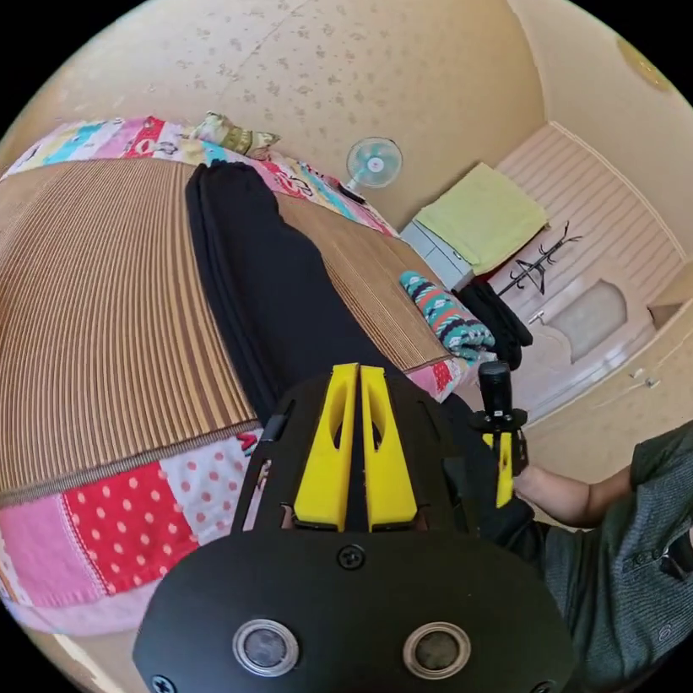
Input: Which is the more faraway one, pixel (277, 472) or pixel (545, 224)?
Output: Pixel (545, 224)
Input: Estimate how far from the lens pixel (246, 382) is. Measure in m.
Output: 0.30 meters
Input: How much distance separates the camera from pixel (445, 252) (m)?
Output: 2.30 meters
Input: Does the gap between the lens and pixel (352, 193) exceed 3 meters? Reply YES or NO.
Output: NO
Input: Pixel (506, 282): less than 1 meter from camera? Reply YES or NO.
Output: NO
Input: What is the Euclidean distance between pixel (545, 224) and pixel (352, 193) (m)?
Output: 2.05 meters
Input: Quick one: depth of pixel (409, 206) (m)?
Output: 2.37 meters
